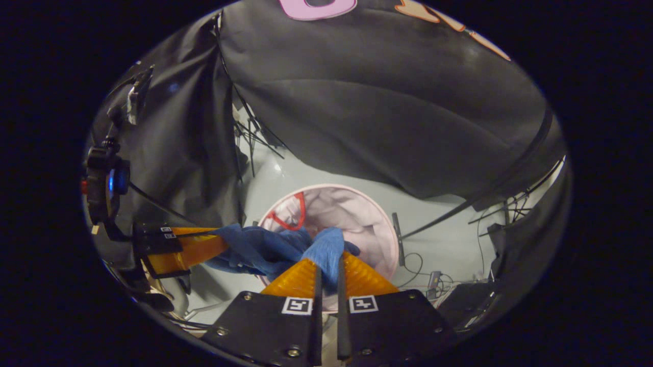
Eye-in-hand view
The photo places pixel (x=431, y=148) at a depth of 39 centimeters.
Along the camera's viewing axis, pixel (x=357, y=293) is 7 centimeters out.
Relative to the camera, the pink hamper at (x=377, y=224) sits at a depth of 30 centimeters.
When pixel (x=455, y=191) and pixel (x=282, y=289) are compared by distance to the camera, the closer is pixel (x=282, y=289).
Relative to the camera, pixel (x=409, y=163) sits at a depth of 49 centimeters.
